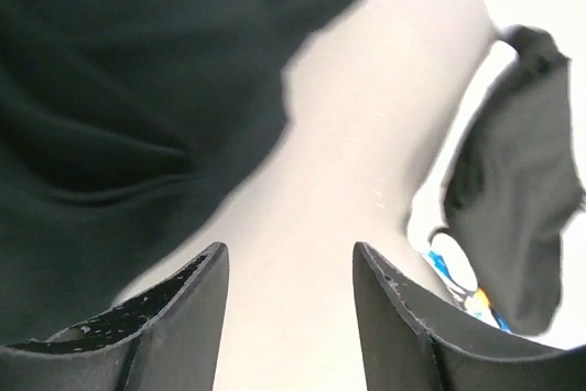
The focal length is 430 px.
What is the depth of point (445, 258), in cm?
34.0
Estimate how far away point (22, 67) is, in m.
0.138
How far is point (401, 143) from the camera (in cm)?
31.1
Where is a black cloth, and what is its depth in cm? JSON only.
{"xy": [514, 193], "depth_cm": 35.7}
